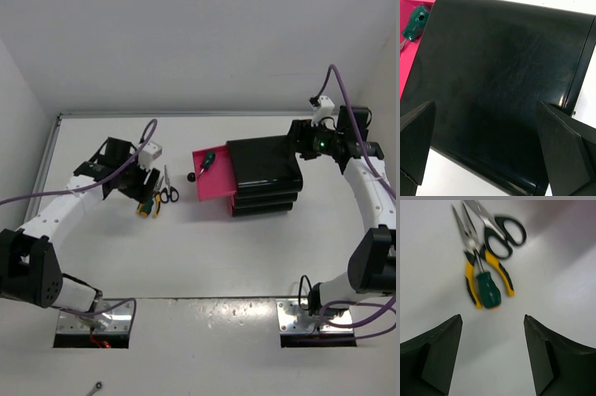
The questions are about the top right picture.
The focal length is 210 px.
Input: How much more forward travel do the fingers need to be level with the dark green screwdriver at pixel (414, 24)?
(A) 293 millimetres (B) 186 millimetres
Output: (B)
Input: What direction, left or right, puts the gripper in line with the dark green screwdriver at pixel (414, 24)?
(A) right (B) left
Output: (B)
